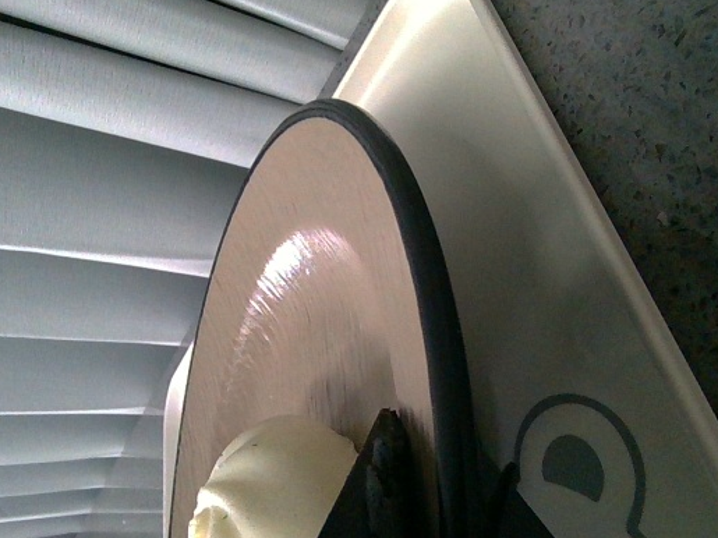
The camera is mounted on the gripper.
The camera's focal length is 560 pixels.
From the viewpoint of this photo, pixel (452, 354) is 7.6 centimetres away.
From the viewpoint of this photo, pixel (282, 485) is 12.3 centimetres away.
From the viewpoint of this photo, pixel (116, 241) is 35.4 centimetres away.
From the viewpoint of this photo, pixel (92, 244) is 34.8 centimetres away.
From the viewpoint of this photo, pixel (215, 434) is 24.1 centimetres away.
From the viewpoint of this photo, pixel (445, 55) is 18.8 centimetres away.
